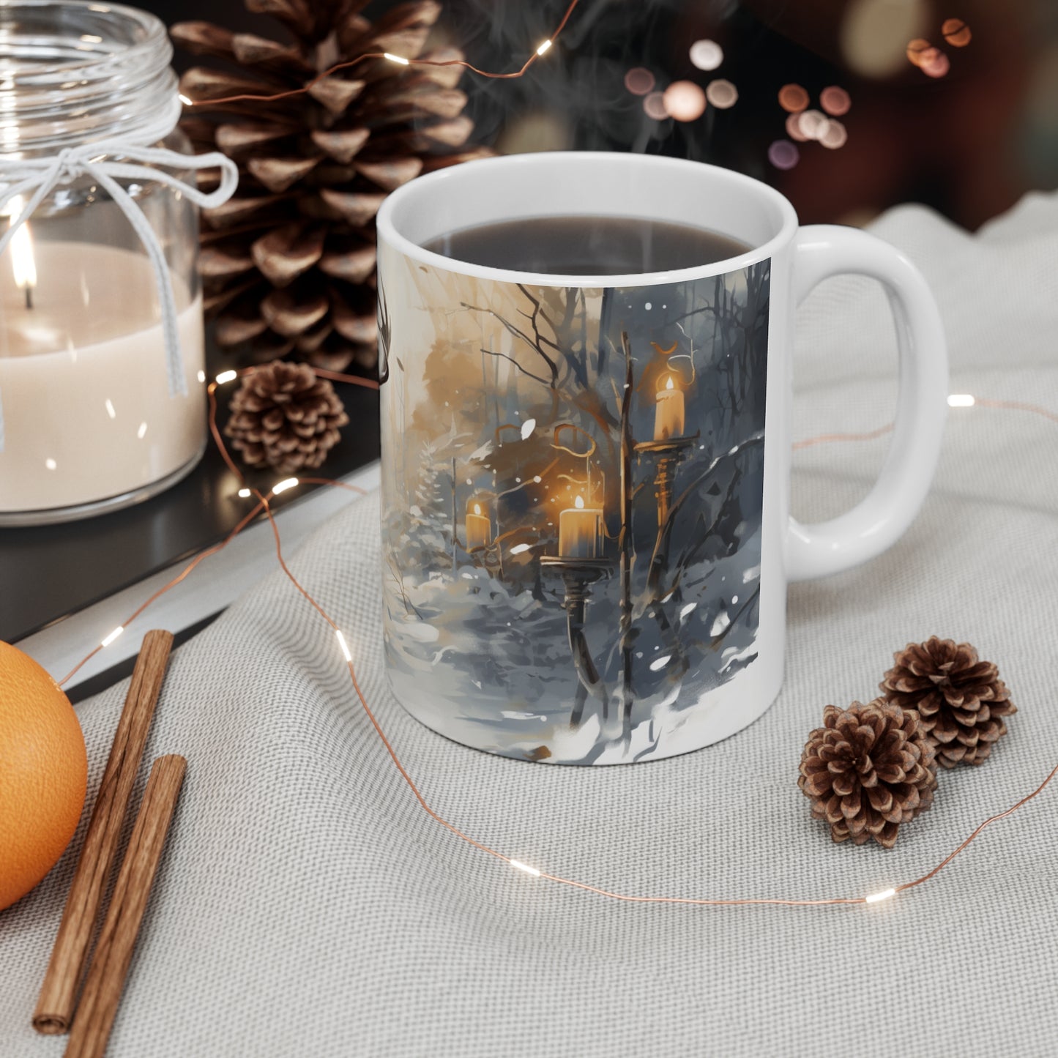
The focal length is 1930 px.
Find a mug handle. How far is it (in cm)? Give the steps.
Position in the image: (911, 402)
Edges: (870, 558), (882, 244)
Size in the image = sqrt((882 - 870)^2 + (558 - 244)^2) = 314 px
True size: about 6.5 cm
Distance from the camera = focal length * true size / size in the image = 1930 * 6.5 / 314 = 40.0 cm
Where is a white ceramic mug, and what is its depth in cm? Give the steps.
Position in the image: (615, 461)
Edges: (539, 758), (682, 161)
Size in the image = sqrt((682 - 539)^2 + (758 - 161)^2) = 614 px
True size: about 11.6 cm
Distance from the camera = focal length * true size / size in the image = 1930 * 11.6 / 614 = 36.5 cm
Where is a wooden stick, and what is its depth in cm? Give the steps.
Position in the image: (102, 840)
Edges: (49, 1034), (159, 634)
Size in the image = sqrt((159 - 49)^2 + (1034 - 634)^2) = 415 px
True size: about 7.6 cm
Distance from the camera = focal length * true size / size in the image = 1930 * 7.6 / 415 = 35.3 cm
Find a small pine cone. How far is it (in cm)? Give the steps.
Position in the image: (867, 772)
Edges: (857, 844), (879, 698)
Size in the image = sqrt((879 - 857)^2 + (844 - 698)^2) = 148 px
True size: about 2.8 cm
Distance from the camera = focal length * true size / size in the image = 1930 * 2.8 / 148 = 36.5 cm
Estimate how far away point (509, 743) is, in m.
0.379
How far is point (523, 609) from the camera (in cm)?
36.3
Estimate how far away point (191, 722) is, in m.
0.389
